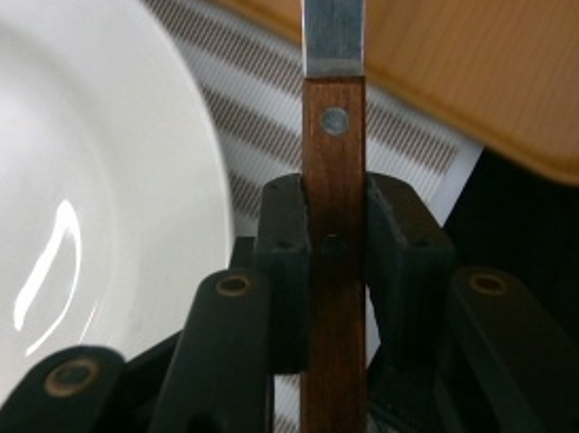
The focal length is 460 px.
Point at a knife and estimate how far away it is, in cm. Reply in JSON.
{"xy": [343, 330], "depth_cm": 9.1}
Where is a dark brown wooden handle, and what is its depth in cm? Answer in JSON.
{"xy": [334, 396], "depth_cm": 8.9}
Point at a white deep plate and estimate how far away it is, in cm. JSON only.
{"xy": [39, 203], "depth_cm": 16.3}
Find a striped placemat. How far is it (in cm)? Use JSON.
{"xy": [244, 62], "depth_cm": 16.6}
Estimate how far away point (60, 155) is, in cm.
16.0
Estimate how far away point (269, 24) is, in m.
0.158
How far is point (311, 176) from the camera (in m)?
0.093
